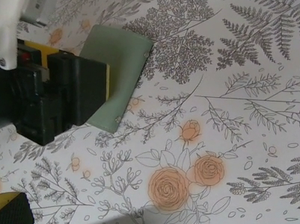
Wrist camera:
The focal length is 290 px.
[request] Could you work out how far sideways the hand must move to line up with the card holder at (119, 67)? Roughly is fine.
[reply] 5 cm left
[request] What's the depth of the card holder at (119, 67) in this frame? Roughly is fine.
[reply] 30 cm
